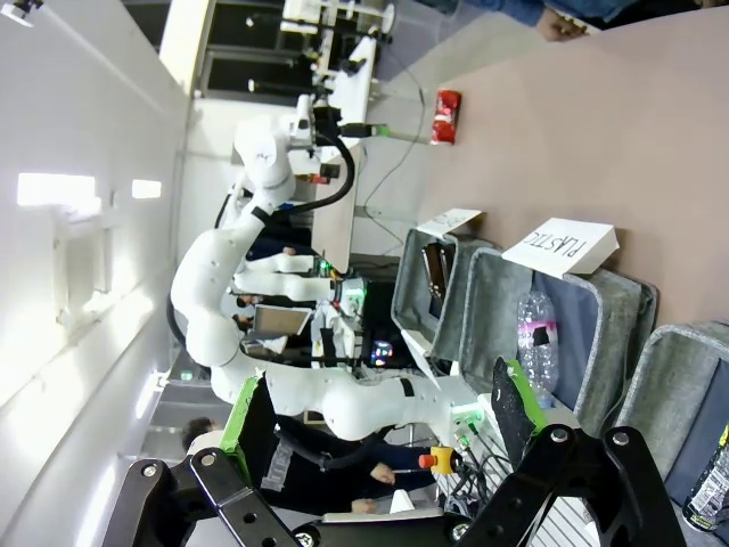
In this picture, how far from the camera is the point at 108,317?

Around 2887mm.

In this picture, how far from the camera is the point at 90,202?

Around 2530mm.

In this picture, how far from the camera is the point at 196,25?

Around 4152mm.

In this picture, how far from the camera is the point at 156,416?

Around 3849mm.

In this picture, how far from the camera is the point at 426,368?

Around 784mm.

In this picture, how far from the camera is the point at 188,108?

Around 4876mm.

